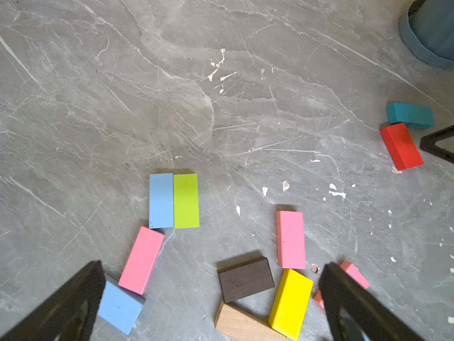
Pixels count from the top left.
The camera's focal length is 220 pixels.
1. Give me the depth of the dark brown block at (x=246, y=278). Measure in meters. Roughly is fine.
About 0.25 m.
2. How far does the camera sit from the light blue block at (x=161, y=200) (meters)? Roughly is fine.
Approximately 0.27 m.
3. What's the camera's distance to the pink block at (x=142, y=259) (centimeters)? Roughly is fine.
I'd estimate 25 cm.
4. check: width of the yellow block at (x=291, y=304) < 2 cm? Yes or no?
no
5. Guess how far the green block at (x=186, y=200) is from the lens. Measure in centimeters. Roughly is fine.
Its depth is about 27 cm.
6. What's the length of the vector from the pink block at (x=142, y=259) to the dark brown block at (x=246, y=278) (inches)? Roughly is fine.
Best guess: 5 in.
